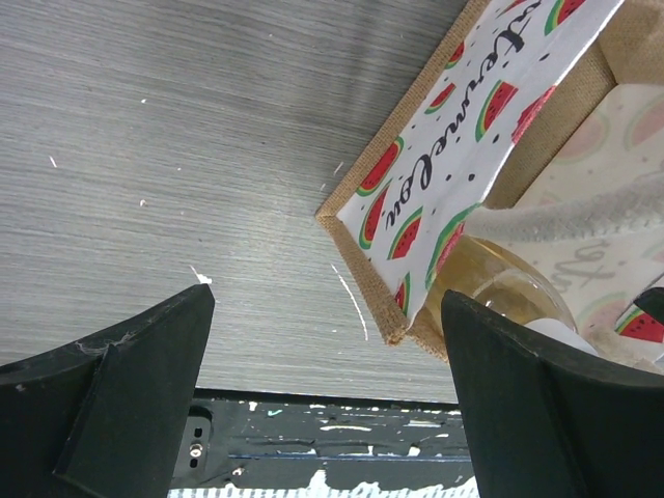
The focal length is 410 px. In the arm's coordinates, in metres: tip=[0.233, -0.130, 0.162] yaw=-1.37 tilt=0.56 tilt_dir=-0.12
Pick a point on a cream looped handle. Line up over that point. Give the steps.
Cream looped handle: pixel (628, 210)
Where the gripper would land: (287, 202)
Error right in the image ≈ 0.051 m
Error up in the image ≈ 0.047 m
Image right, in the arm's axes = (cos(yaw), sin(yaw)) = (cos(-1.37), sin(-1.37)) = (0.199, -0.980)
Image up, in the arm's axes = (-sin(yaw), cos(yaw)) = (0.980, 0.199)
Move = error right * image right + error up * image up = 0.051 * (0.199, -0.980) + 0.047 * (0.980, 0.199) = (0.056, -0.041) m
Target = tip + move = (0.233, -0.130) + (0.056, -0.041) = (0.289, -0.171) m
Length of the move = sqrt(0.056^2 + (-0.041)^2) = 0.069 m
Lined up before moving (within 0.02 m)? 0.069 >= 0.02, so no
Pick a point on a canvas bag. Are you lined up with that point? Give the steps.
Canvas bag: pixel (626, 54)
Where the gripper would land: (287, 202)
Error right in the image ≈ 0.220 m
Error up in the image ≈ 0.099 m
Image right, in the arm's axes = (cos(yaw), sin(yaw)) = (cos(-1.37), sin(-1.37)) = (0.199, -0.980)
Image up, in the arm's axes = (-sin(yaw), cos(yaw)) = (0.980, 0.199)
Move = error right * image right + error up * image up = 0.220 * (0.199, -0.980) + 0.099 * (0.980, 0.199) = (0.141, -0.196) m
Target = tip + move = (0.233, -0.130) + (0.141, -0.196) = (0.374, -0.326) m
Length of the move = sqrt(0.141^2 + (-0.196)^2) = 0.241 m
Lined up (within 0.02 m)? 0.241 >= 0.02, so no
